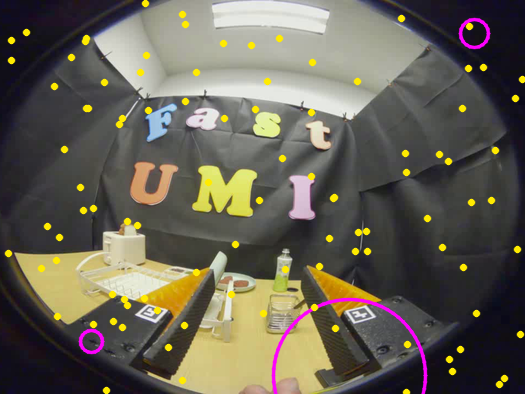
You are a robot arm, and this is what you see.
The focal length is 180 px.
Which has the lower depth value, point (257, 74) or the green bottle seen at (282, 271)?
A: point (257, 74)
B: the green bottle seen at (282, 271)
B: the green bottle seen at (282, 271)
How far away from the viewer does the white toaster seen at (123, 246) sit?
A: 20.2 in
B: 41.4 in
A: 20.2 in
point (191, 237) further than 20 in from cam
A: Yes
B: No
A: Yes
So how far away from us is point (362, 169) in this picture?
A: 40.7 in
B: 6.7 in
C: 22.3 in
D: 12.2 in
A: 40.7 in
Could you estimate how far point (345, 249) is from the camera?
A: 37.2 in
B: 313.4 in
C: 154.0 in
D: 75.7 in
A: 37.2 in
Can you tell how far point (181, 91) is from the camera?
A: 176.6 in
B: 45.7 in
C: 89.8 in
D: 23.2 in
B: 45.7 in
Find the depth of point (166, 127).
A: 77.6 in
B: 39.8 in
B: 39.8 in
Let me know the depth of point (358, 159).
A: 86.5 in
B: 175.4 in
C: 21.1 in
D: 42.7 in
D: 42.7 in
